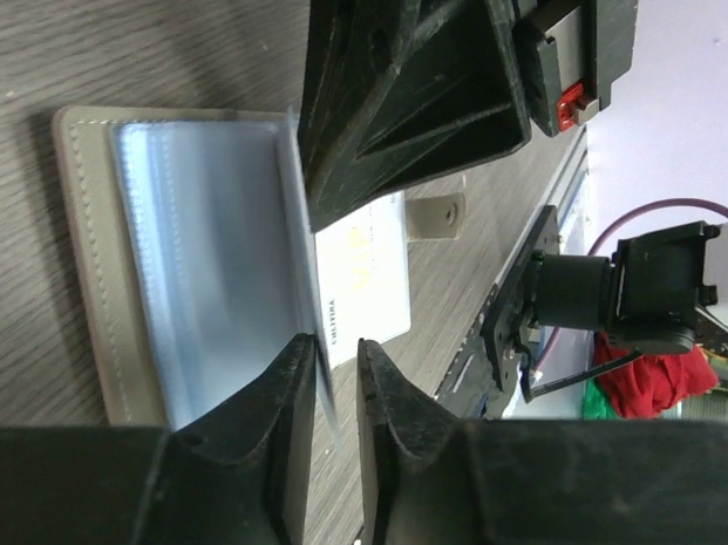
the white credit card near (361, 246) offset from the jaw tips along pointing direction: 2.3 in
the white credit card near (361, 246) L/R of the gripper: right
